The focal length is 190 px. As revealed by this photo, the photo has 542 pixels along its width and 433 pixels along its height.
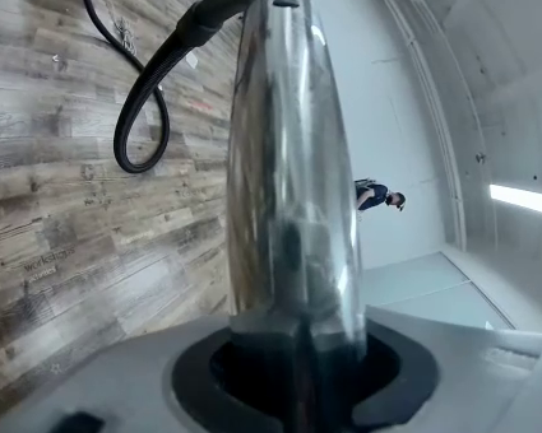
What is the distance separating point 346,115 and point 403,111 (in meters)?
1.045

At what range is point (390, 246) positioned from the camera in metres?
3.236

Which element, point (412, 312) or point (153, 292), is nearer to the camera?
point (153, 292)

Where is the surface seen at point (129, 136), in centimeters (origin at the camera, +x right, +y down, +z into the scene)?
(-69.1, -37.3, 80.3)

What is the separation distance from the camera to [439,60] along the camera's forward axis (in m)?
1.990

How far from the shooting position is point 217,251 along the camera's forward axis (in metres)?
1.229

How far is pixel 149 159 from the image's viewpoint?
0.903 metres

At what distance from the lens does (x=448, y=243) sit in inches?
111.15

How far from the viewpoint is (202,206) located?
1196 mm

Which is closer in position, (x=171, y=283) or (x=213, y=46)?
(x=171, y=283)

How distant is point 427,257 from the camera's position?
9.282 ft

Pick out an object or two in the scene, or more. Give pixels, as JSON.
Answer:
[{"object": "mirror-bright cylinder", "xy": [286, 166]}]

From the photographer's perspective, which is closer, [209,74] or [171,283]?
[171,283]

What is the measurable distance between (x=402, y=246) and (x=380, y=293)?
1147 mm

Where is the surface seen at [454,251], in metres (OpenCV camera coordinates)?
(3.228, 0.667, 2.532)

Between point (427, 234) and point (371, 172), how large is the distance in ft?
5.392

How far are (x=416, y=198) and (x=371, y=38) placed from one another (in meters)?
3.124

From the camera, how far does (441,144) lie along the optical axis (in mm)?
2310
